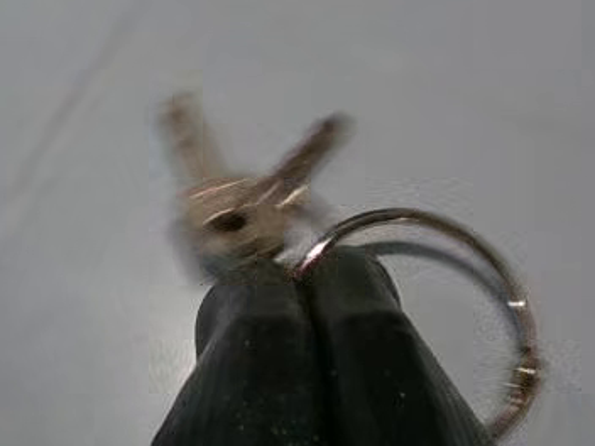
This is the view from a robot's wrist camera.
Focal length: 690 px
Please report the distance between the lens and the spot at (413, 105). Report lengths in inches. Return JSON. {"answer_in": 5}
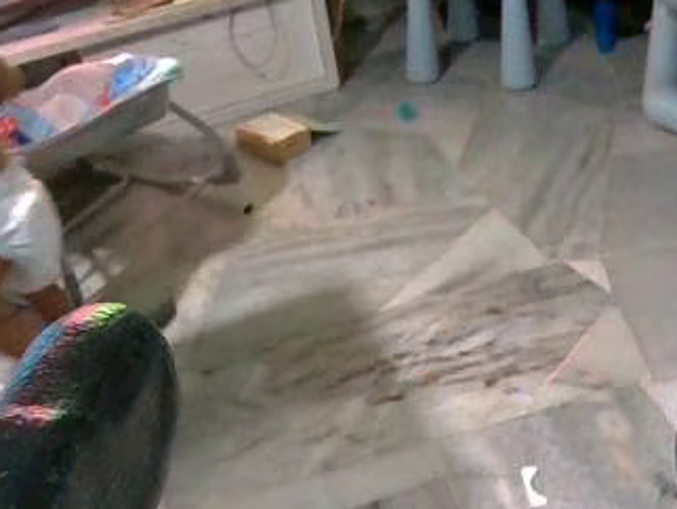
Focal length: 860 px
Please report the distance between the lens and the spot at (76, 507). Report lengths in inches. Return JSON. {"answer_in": 3}
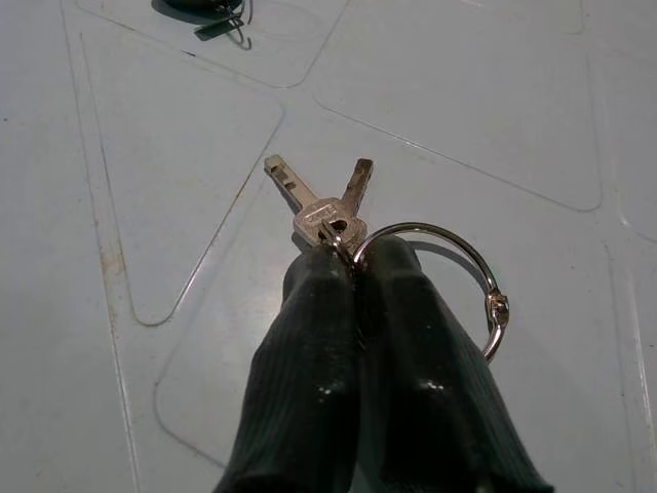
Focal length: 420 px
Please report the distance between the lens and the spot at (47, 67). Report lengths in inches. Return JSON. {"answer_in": 5}
